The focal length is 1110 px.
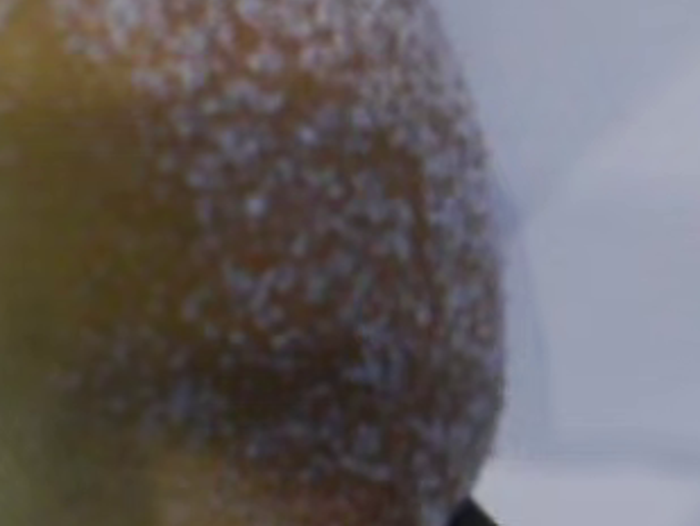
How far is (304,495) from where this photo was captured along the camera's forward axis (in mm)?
85

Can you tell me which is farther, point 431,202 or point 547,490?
point 547,490

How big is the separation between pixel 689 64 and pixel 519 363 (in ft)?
0.138

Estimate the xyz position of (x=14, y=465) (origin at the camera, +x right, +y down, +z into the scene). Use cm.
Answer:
(-2.5, 1.5, 8.2)

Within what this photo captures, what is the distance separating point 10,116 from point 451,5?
7.1 cm

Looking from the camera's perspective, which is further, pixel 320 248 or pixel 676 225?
pixel 676 225

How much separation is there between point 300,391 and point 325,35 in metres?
0.025

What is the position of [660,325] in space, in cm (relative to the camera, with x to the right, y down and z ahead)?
(3.9, 0.8, 14.7)

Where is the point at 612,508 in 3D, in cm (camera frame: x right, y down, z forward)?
(3.5, 3.3, 15.8)

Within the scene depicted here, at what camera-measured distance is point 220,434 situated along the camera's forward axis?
0.080 meters

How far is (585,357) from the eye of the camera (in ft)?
0.487

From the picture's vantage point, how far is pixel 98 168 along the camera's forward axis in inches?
2.78

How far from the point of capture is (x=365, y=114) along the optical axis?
0.250 feet

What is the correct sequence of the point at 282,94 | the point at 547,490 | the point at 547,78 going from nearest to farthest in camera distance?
the point at 282,94 < the point at 547,78 < the point at 547,490

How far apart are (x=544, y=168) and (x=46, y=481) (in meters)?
0.077

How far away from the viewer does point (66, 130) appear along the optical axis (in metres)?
0.070

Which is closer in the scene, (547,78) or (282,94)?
(282,94)

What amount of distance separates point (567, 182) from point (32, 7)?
0.085 metres

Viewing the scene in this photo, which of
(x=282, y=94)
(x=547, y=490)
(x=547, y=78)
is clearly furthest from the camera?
(x=547, y=490)

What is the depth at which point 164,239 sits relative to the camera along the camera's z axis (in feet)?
0.238

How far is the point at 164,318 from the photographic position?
7.5cm

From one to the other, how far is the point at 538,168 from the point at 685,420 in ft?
0.135

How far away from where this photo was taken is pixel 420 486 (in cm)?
9.1
